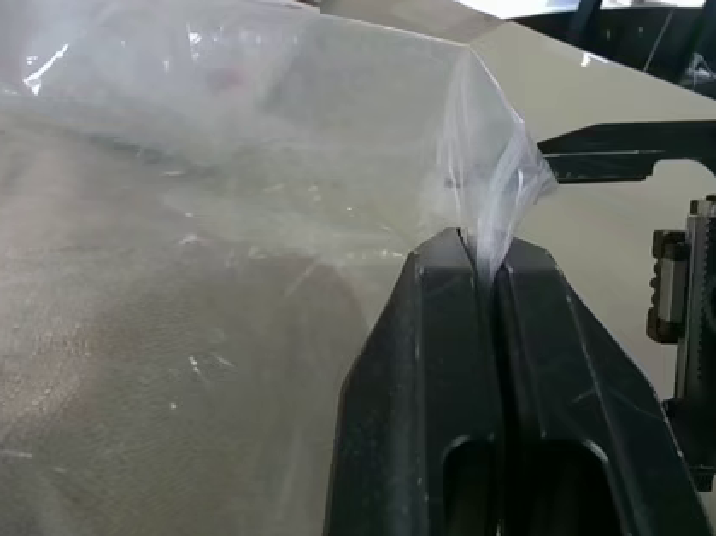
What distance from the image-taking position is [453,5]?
59.3 cm

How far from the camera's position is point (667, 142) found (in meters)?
0.15

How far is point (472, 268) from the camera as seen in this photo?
80 millimetres

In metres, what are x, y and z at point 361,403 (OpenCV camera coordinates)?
(0.000, 0.013, 0.066)

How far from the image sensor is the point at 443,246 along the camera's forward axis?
86 millimetres

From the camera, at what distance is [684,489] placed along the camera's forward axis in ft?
0.20

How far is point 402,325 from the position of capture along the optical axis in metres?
0.07

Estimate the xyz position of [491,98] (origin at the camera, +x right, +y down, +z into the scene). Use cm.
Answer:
(2.5, -3.2, 12.2)

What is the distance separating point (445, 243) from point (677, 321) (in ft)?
0.38

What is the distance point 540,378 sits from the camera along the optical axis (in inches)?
2.55

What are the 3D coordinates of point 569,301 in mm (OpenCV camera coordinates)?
(23, 4, 73)

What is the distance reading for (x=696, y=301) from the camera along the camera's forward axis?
165mm

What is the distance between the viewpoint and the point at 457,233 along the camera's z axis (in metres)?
0.09
